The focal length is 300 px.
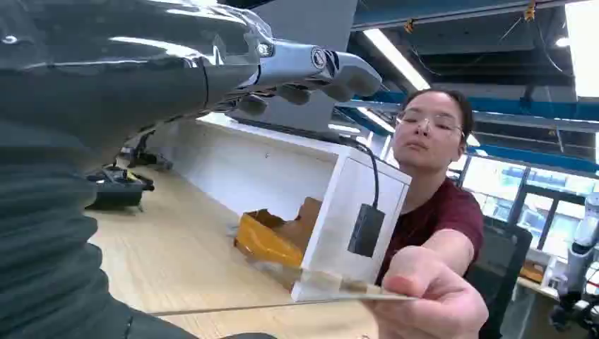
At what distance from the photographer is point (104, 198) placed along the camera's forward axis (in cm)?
60.7

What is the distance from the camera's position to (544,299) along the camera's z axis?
6.223 feet
